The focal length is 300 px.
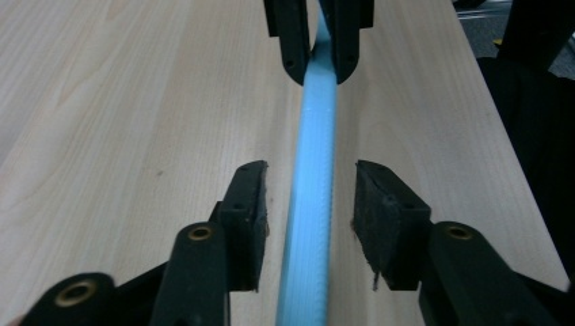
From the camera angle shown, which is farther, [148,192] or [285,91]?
[285,91]

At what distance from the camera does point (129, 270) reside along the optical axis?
13.1 cm

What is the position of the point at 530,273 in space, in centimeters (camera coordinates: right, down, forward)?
(9.8, 4.4, 11.8)

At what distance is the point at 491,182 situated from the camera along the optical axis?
0.138 meters

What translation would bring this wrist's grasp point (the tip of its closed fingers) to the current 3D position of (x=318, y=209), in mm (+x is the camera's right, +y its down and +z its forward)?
(-1, 6, -26)

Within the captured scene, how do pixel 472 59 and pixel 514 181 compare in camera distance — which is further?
pixel 472 59

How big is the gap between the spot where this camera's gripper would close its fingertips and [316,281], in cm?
4.4

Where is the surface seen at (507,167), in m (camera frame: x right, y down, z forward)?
(0.106, 0.002, 0.140)

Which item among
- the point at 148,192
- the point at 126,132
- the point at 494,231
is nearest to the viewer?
the point at 494,231

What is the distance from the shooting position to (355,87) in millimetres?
173

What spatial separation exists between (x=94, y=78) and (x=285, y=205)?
0.160m

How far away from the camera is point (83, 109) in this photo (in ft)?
0.597

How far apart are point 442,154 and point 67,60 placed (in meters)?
0.251

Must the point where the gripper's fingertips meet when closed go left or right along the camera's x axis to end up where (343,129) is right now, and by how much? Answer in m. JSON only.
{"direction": "right", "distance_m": 0.021}

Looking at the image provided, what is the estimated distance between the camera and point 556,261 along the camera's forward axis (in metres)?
0.119

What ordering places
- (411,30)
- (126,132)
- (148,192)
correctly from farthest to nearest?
(411,30) > (126,132) > (148,192)

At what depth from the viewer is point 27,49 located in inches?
8.52

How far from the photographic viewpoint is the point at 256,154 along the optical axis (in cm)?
15.6

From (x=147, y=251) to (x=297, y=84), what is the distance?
120mm

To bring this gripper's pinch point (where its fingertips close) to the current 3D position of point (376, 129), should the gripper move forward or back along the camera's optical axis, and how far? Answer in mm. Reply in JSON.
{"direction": "forward", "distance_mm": 44}

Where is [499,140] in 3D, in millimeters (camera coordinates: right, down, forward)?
(107, -12, 148)

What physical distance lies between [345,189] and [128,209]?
0.108 meters

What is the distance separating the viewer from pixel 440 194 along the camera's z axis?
0.449 feet

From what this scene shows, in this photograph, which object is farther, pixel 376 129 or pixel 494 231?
pixel 376 129

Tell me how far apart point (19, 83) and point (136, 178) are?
0.419 feet

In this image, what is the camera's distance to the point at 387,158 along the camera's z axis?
148mm

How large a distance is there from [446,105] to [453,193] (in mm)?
53
